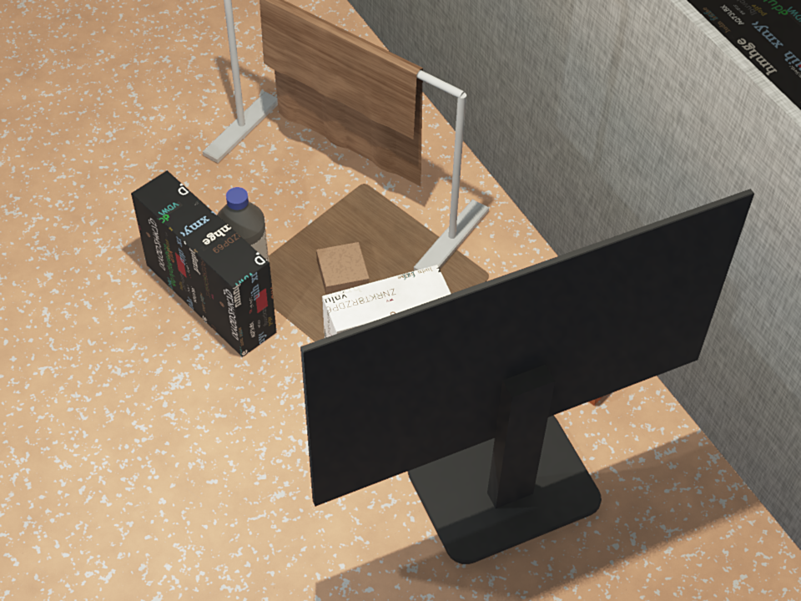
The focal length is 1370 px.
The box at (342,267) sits 6.5 ft from the camera.
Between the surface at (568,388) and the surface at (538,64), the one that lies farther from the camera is the surface at (538,64).
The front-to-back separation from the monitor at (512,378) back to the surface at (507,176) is 3.7 ft.
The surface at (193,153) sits 7.0 ft from the camera.
